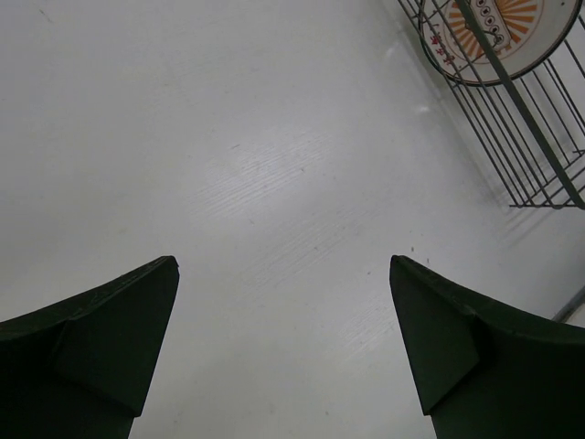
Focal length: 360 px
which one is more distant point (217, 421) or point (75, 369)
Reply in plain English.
Point (217, 421) is further away.
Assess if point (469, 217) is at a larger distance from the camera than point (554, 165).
Yes.
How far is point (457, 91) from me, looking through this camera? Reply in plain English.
Close to 51.1 cm.
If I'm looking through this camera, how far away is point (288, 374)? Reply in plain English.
The camera is 38.3 cm from point (288, 374).
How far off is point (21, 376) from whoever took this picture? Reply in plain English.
It's 6.7 cm away.
